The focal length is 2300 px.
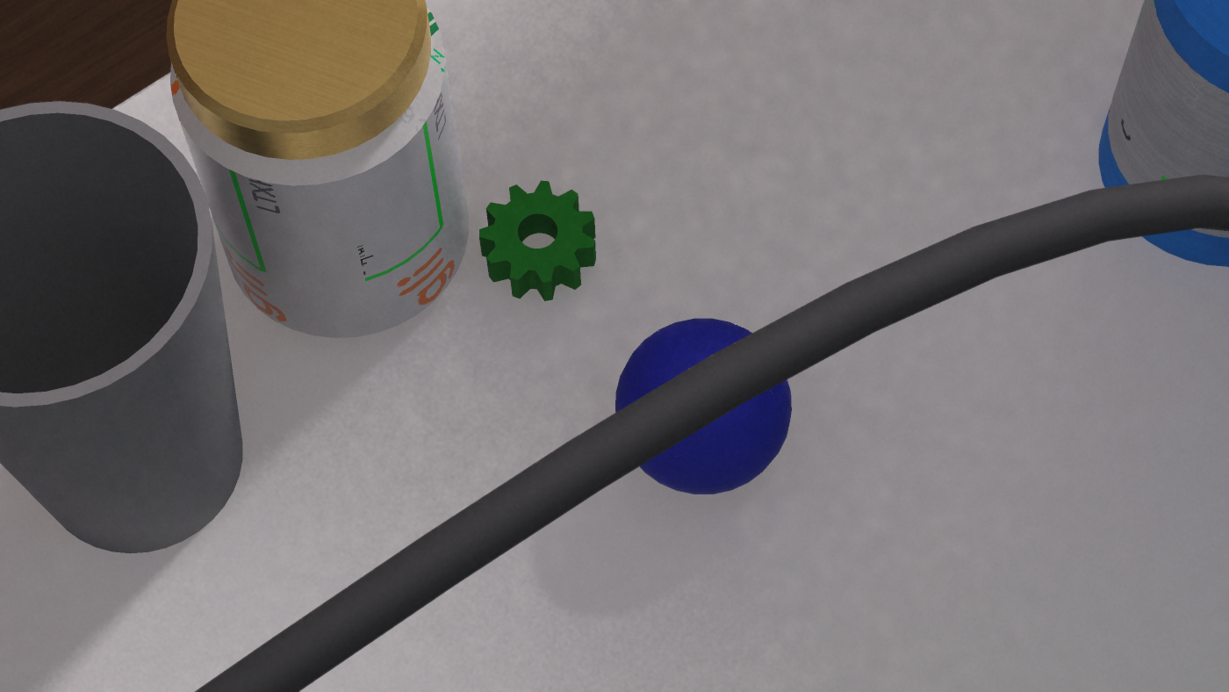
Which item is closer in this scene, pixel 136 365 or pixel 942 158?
pixel 136 365

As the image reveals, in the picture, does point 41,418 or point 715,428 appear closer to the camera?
point 41,418

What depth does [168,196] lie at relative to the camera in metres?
0.507

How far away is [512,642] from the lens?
555 mm

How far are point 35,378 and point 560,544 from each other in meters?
0.134

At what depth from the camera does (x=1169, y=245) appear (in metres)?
0.596

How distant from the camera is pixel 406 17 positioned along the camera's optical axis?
514 mm

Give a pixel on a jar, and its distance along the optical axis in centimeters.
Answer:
[324,154], 51.3 centimeters

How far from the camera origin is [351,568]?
564 millimetres

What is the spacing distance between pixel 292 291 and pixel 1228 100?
22.8 centimetres

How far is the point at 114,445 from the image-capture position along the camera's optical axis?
0.496 meters

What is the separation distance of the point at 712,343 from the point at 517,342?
0.068 metres

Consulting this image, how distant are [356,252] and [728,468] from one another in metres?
0.102

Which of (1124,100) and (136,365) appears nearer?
(136,365)

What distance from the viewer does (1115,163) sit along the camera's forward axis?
596 millimetres

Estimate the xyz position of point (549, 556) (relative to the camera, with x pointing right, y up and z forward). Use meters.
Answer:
(-0.016, -0.052, 0.565)

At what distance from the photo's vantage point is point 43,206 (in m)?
0.523

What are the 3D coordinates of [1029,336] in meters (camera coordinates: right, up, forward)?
(0.106, 0.002, 0.590)
